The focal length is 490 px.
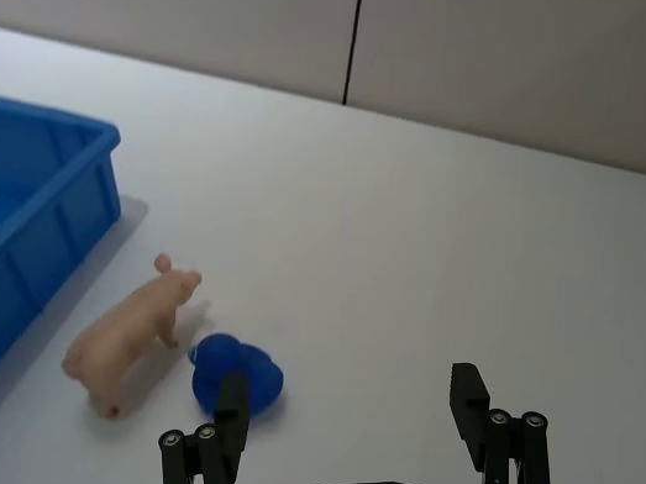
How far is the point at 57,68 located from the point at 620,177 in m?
0.628

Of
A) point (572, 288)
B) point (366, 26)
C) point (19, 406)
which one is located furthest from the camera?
point (366, 26)

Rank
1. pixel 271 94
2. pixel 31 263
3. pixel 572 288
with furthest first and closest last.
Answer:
pixel 271 94, pixel 572 288, pixel 31 263

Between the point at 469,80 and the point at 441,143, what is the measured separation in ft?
0.235

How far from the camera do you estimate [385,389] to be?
30.0 centimetres

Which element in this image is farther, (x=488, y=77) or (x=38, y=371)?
(x=488, y=77)

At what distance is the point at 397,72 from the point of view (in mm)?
533

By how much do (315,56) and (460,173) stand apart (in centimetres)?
20.6

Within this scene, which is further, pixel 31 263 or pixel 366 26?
pixel 366 26

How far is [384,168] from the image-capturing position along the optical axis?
482 mm

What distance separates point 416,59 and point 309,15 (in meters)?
0.122

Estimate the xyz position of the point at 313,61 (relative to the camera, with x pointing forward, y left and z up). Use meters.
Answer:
(0.547, 0.010, 0.201)

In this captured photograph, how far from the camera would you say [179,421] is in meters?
0.270

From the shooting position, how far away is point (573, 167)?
0.522m

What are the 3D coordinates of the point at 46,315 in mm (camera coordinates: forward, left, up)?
(311, 177, -47)

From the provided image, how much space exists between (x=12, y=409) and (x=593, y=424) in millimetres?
341

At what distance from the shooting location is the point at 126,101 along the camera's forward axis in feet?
1.690

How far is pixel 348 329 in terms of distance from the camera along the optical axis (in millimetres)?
333

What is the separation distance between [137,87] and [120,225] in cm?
22.6

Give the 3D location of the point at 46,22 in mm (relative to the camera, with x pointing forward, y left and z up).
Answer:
(592, 329, 261)

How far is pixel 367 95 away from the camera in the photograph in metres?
0.560

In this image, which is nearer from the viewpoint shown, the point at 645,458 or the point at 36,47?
the point at 645,458

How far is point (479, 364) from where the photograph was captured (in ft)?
1.052
